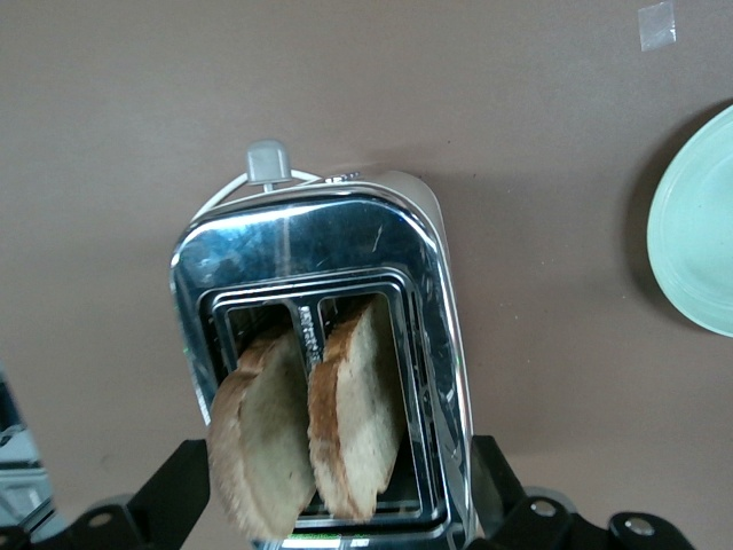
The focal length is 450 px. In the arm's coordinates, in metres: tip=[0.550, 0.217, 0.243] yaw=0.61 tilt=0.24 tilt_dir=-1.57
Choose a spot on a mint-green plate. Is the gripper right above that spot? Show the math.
Mint-green plate: pixel (691, 217)
Going straight down, the gripper lands at: (369, 358)
Offset right in the image ≈ 0.237 m
Offset up in the image ≈ 0.051 m
Image right, in the arm's axes = (cos(yaw), sin(yaw)) = (cos(0.61), sin(0.61)) = (0.820, 0.573)
Image up, in the arm's axes = (-sin(yaw), cos(yaw)) = (-0.573, 0.820)
Move = offset right × image right + offset up × image up = 0.237 × (0.820, 0.573) + 0.051 × (-0.573, 0.820) = (0.165, 0.178) m
New position = tip + move = (0.550, 0.217) + (0.165, 0.178) = (0.715, 0.395) m
Length of the move = √(0.165² + 0.178²) = 0.243 m
Lined up (within 0.02 m)? 0.243 ≥ 0.02, so no
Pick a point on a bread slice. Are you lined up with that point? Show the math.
Bread slice: pixel (355, 390)
Going straight down, the gripper lands at: (369, 358)
Offset right in the image ≈ -0.005 m
Offset up in the image ≈ -0.009 m
Image right, in the arm's axes = (cos(yaw), sin(yaw)) = (cos(0.61), sin(0.61)) = (0.820, 0.573)
Image up, in the arm's axes = (-sin(yaw), cos(yaw)) = (-0.573, 0.820)
Move = offset right × image right + offset up × image up = -0.005 × (0.820, 0.573) + (-0.009) × (-0.573, 0.820) = (0.001, -0.010) m
New position = tip + move = (0.550, 0.217) + (0.001, -0.010) = (0.551, 0.207) m
Length of the move = √(0.001² + (-0.010)²) = 0.010 m
Lined up (within 0.02 m)? 0.010 < 0.02, so yes
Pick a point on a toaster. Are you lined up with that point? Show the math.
Toaster: pixel (291, 251)
Going straight down, the gripper lands at: (369, 358)
Offset right in the image ≈ -0.038 m
Offset up in the image ≈ 0.059 m
Image right, in the arm's axes = (cos(yaw), sin(yaw)) = (cos(0.61), sin(0.61)) = (0.820, 0.573)
Image up, in the arm's axes = (-sin(yaw), cos(yaw)) = (-0.573, 0.820)
Move = offset right × image right + offset up × image up = -0.038 × (0.820, 0.573) + 0.059 × (-0.573, 0.820) = (-0.065, 0.027) m
New position = tip + move = (0.550, 0.217) + (-0.065, 0.027) = (0.485, 0.244) m
Length of the move = √((-0.065)² + 0.027²) = 0.070 m
Lined up (within 0.02 m)? 0.070 ≥ 0.02, so no
